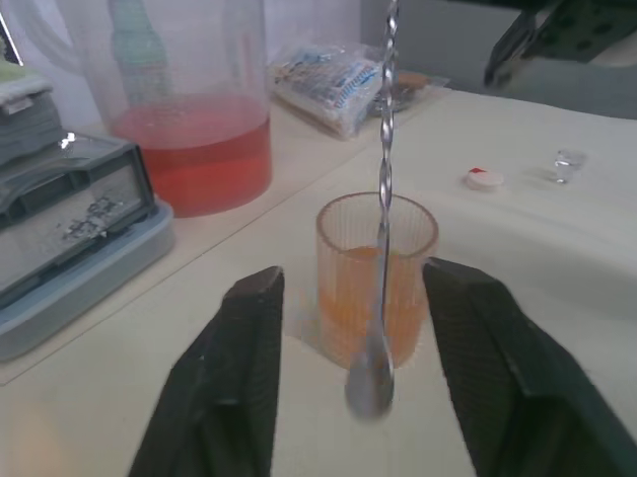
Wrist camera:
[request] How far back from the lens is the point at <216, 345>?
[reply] ~2.5 inches.
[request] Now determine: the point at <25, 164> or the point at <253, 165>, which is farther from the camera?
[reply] The point at <253, 165>.
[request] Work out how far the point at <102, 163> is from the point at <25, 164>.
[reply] ~2.1 inches.
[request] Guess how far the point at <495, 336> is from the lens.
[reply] ~2.5 inches.
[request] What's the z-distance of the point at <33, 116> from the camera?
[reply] ~11.5 inches.
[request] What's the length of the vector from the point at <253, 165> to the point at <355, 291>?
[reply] ~9.1 inches.
